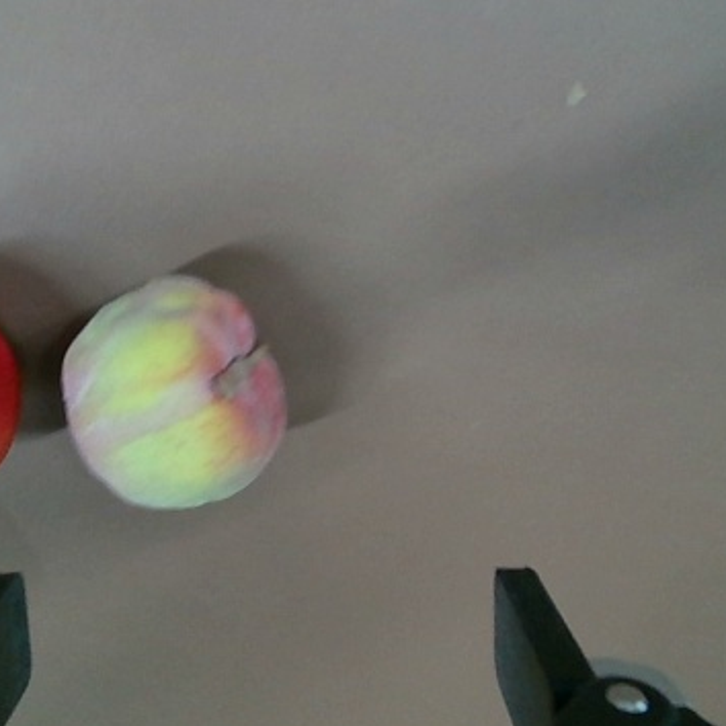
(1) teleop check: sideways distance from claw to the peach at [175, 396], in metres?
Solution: Left 0.031 metres.
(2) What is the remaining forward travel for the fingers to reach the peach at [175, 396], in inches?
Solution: 3.2 inches.
